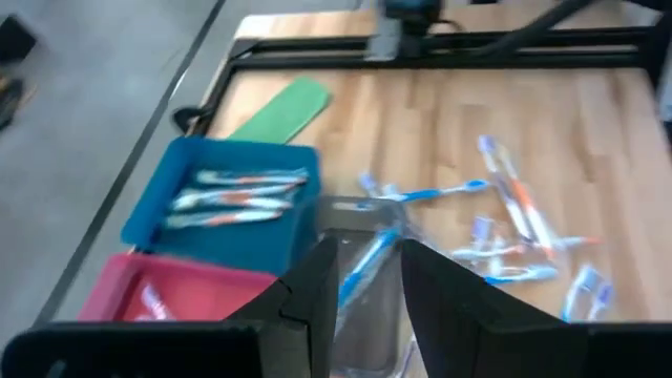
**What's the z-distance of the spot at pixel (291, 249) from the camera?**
41.1 centimetres.

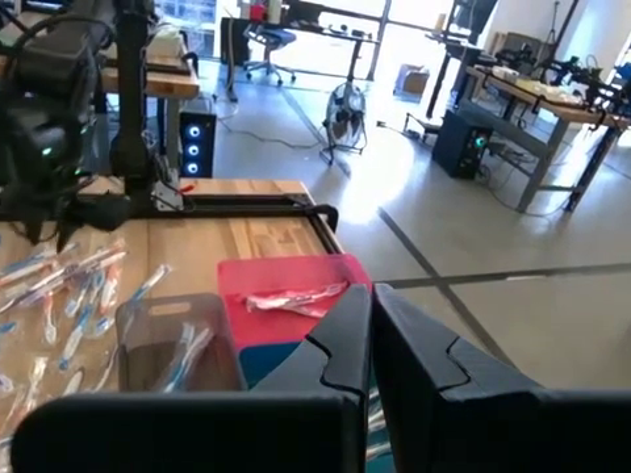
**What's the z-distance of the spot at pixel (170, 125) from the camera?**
180.2 centimetres.

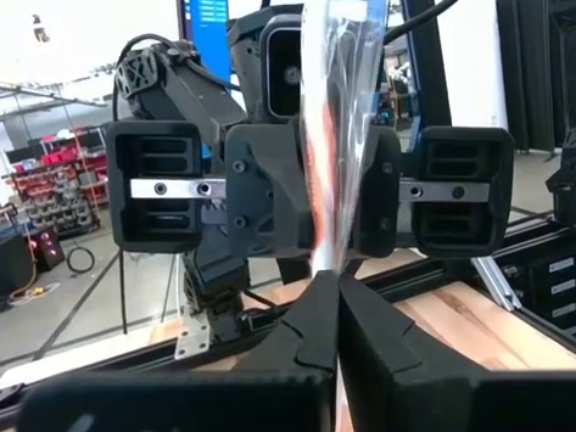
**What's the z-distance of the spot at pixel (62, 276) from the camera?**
415.2 centimetres.

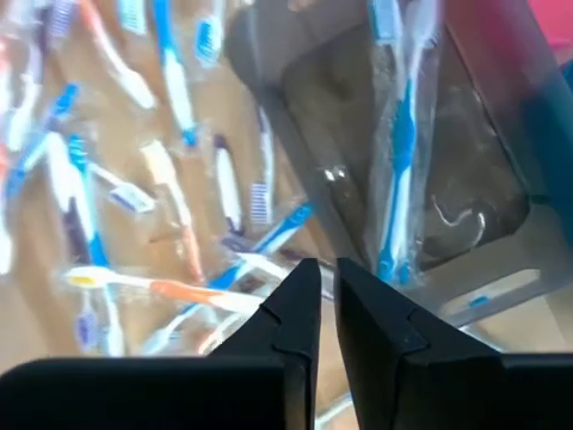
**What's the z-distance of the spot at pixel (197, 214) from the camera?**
29.4 centimetres.

